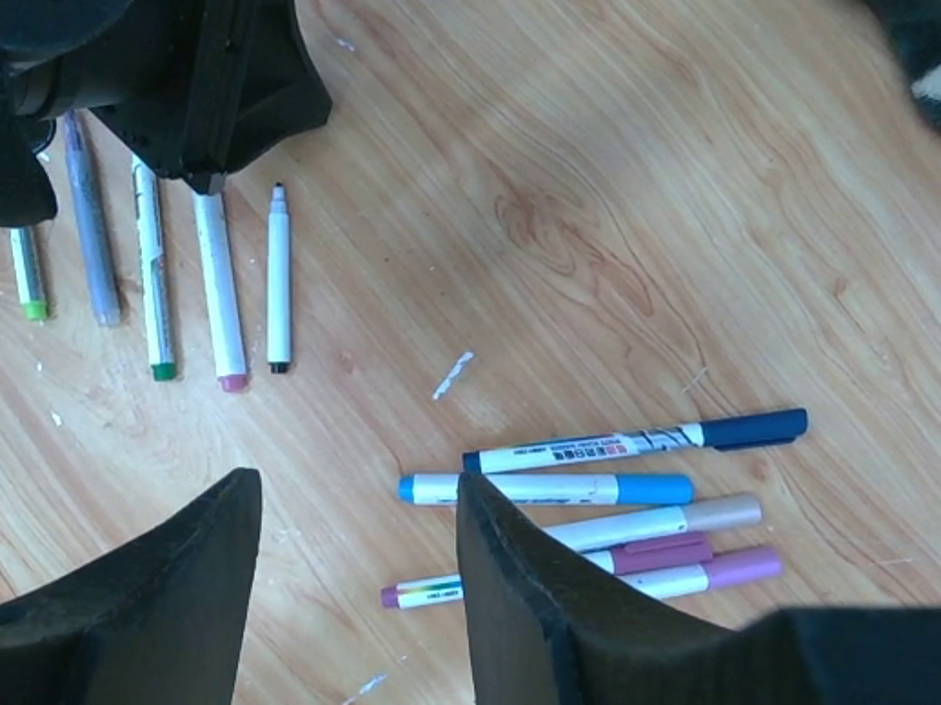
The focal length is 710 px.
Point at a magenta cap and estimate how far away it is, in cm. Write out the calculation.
Pixel: (752, 564)
Edges: (707, 575), (779, 557)
Size in the image = √((779 - 707)² + (575 - 557)²) = 74 px
True size ≈ 3.1 cm
Depth = focal length · true size / size in the image = 710 · 3.1 / 74 = 29.7 cm
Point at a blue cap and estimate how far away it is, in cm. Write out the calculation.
Pixel: (636, 487)
Edges: (618, 489), (693, 489)
Size in the image = 693 - 618 = 75 px
True size ≈ 3.0 cm
Depth = focal length · true size / size in the image = 710 · 3.0 / 75 = 28.4 cm
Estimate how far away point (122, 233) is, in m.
0.33
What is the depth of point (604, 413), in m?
0.30
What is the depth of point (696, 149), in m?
0.30
